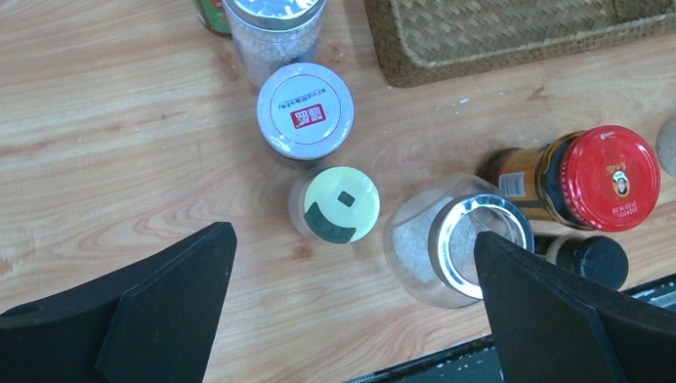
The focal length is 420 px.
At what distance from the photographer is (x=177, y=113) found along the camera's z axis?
347 mm

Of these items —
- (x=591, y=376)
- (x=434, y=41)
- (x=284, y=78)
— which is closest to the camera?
(x=591, y=376)

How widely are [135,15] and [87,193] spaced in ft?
0.49

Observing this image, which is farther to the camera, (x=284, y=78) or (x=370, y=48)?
(x=370, y=48)

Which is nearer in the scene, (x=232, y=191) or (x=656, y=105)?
(x=232, y=191)

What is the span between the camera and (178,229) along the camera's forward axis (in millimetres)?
346

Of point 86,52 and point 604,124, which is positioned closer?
point 86,52

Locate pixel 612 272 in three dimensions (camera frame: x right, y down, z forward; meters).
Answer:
(0.187, 0.055, 0.279)

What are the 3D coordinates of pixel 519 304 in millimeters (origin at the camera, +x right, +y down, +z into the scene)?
(46, 28, 104)

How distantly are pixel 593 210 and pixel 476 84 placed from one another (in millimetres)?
176

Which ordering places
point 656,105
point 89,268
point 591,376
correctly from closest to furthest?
point 591,376 < point 89,268 < point 656,105

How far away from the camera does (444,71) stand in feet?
1.10

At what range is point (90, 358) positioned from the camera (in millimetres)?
74

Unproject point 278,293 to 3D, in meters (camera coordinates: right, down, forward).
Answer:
(-0.049, 0.085, 0.355)

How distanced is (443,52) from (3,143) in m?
0.37

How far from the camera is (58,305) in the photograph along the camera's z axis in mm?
79

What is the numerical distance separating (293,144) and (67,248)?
20.9 cm

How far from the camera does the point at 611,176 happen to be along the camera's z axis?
24.7 centimetres

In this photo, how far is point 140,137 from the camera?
1.125 ft

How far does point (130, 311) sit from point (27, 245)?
31.5 centimetres

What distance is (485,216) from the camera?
27.3cm

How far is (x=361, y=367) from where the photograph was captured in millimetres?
362

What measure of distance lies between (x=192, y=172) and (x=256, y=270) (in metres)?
0.10
